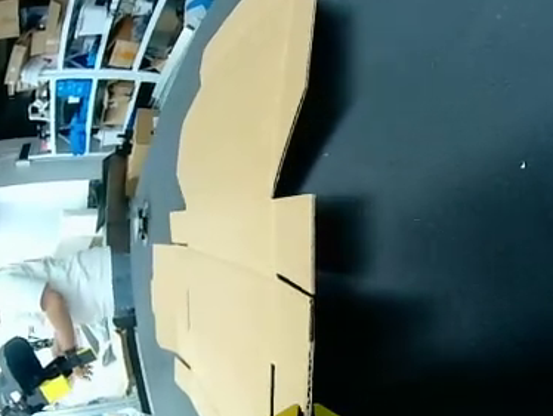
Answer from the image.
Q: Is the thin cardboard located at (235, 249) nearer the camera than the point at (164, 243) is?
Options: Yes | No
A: Yes
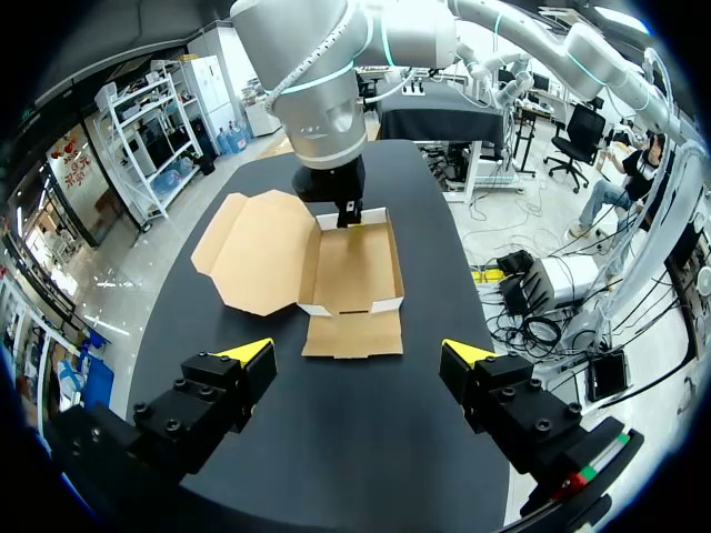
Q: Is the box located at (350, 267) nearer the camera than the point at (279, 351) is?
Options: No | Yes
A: No
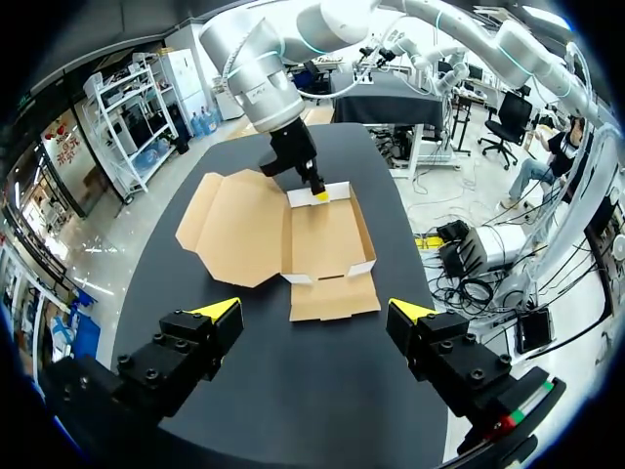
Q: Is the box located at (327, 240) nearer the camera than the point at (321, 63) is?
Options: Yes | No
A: Yes
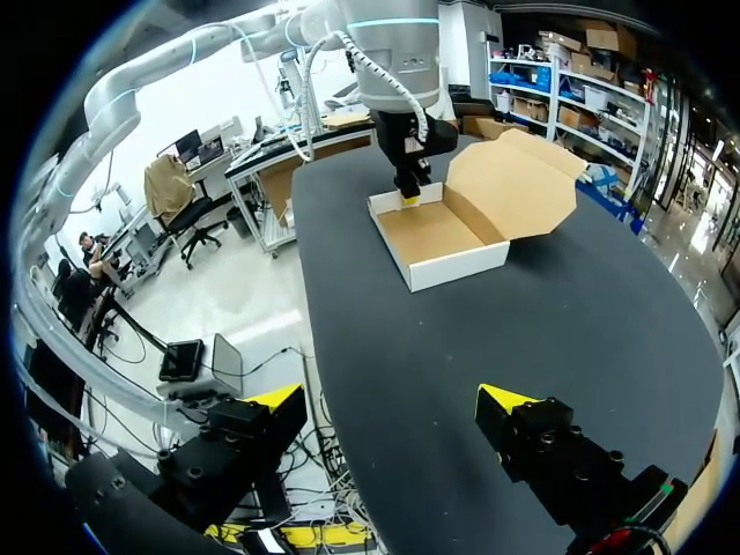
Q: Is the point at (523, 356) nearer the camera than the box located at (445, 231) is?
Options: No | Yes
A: Yes
